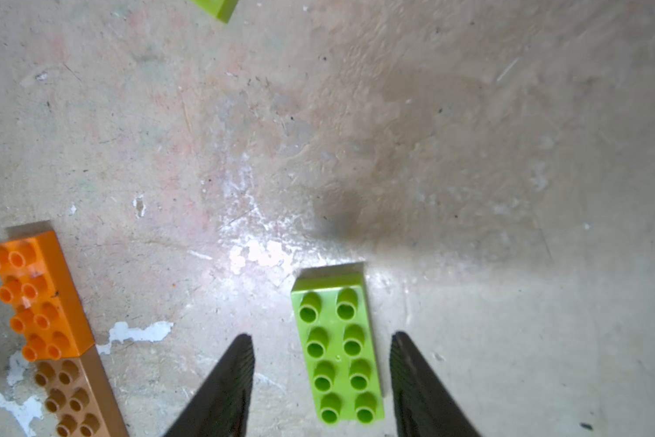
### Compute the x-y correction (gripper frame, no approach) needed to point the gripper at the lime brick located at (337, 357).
right: 0.007 meters, down: 0.033 meters

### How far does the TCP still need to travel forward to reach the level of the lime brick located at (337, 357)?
0.021 meters

